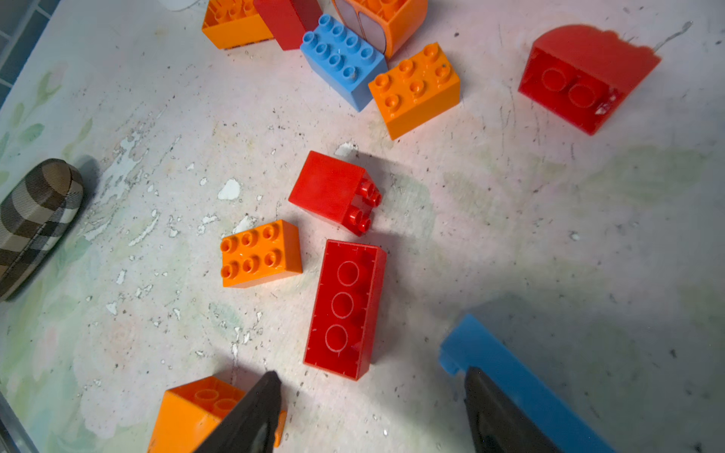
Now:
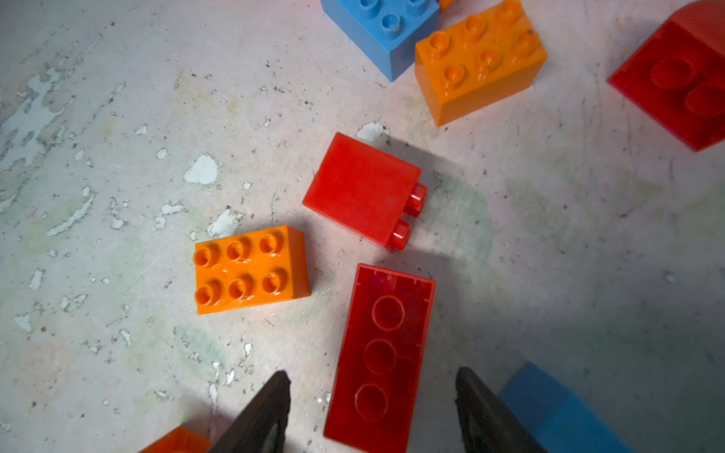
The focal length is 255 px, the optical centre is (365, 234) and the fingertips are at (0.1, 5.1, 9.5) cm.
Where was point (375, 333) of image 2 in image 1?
[339, 288]
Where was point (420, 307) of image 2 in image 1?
[369, 267]
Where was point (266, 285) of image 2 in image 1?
[267, 261]
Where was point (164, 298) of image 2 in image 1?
[202, 283]
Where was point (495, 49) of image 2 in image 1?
[419, 80]
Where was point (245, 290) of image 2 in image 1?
[253, 266]
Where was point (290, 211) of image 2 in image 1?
[289, 212]
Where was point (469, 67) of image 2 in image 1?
[404, 95]
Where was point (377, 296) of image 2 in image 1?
[340, 262]
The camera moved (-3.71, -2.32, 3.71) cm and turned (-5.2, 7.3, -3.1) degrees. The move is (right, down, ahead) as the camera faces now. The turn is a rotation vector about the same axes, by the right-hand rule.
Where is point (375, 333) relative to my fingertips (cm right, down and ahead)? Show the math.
Same point in image 1: (339, 288)
Lens distortion: small
Without the rotation = (339, 288) rotated by (5.2, -7.3, 3.1) degrees = (304, 263)
Shift in x = 304 − 375 = -71 px
Pixels from centre = 304 − 365 = -61 px
Depth = (focal length × move right − pixels from centre × move ahead) ÷ shift = (255 × (-3.71) − (-61) × 3.71) ÷ (-71) = (-946.05 − (-226.31)) ÷ (-71) = -719.74 ÷ (-71) = 10.1 cm
Right of the camera ≈ 0.4 cm
Down from the camera ≈ 3.7 cm
From the fingertips = (right, down, depth) − fingertips = (0.4, 3.7, 10.1) − (0.1, 5.1, 9.5) = (0.3, -1.4, 0.6) cm
Between the fingers? maybe
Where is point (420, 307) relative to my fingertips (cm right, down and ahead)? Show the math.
Same point in image 1: (369, 267)
Lens distortion: small
Without the rotation = (369, 267) rotated by (5.2, -7.3, 3.1) degrees = (335, 243)
Shift in x = 335 − 420 = -85 px
Pixels from centre = 335 − 365 = -30 px
Depth = (focal length × move right − pixels from centre × move ahead) ÷ shift = (255 × (-3.71) − (-30) × 3.71) ÷ (-85) = (-946.05 − (-111.3)) ÷ (-85) = -834.75 ÷ (-85) = 9.8 cm
Right of the camera ≈ 2.1 cm
Down from the camera ≈ 2.6 cm
From the fingertips = (right, down, depth) − fingertips = (2.1, 2.6, 9.8) − (0.1, 5.1, 9.5) = (2.0, -2.5, 0.3) cm
Between the fingers? no
